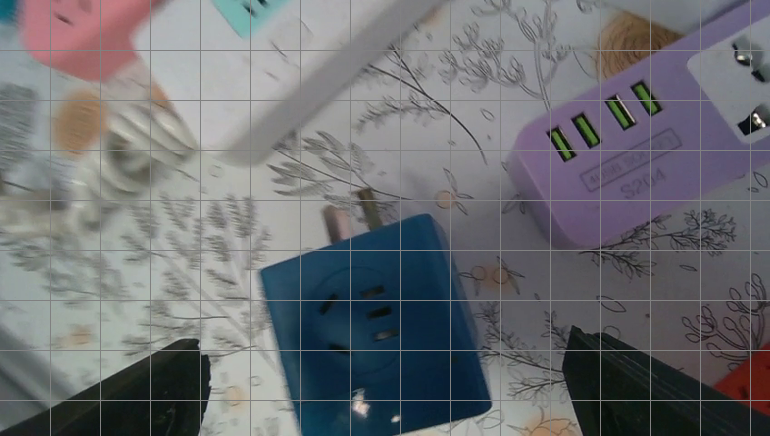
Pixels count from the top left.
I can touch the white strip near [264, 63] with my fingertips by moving 2.2 inches left, 2.4 inches up and 4.1 inches forward.
